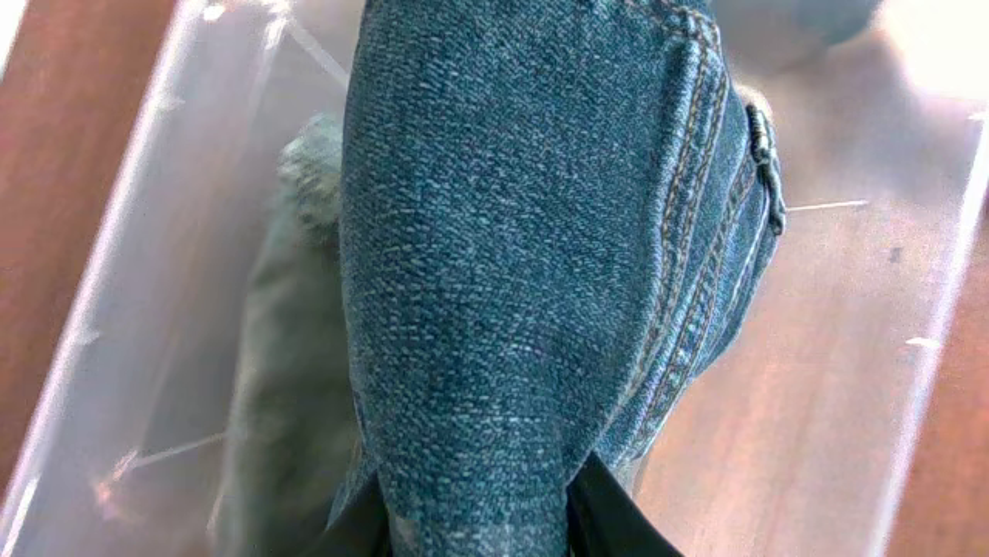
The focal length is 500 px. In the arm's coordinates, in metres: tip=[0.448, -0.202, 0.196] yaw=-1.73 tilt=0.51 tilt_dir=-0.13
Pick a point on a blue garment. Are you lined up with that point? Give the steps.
Blue garment: at (561, 203)
Spot straight below the gripper: (489, 457)
Offset right in the picture ≈ 0.012 m
Offset up in the picture ≈ 0.045 m
Picture right, in the arm's axes = (cos(yaw), sin(yaw)) = (cos(-1.73), sin(-1.73)) = (-0.159, -0.987)
Picture up, in the arm's axes = (-sin(yaw), cos(yaw)) = (0.987, -0.159)
Move = offset right × picture right + offset up × picture up = 0.012 × (-0.159, -0.987) + 0.045 × (0.987, -0.159) = (0.043, -0.019) m
Goal = tip + move = (0.448, -0.202) + (0.043, -0.019) = (0.491, -0.221) m
Length of the move = √(0.043² + (-0.019)²) = 0.047 m
Lined up (within 0.02 m)? 0.047 ≥ 0.02, so no
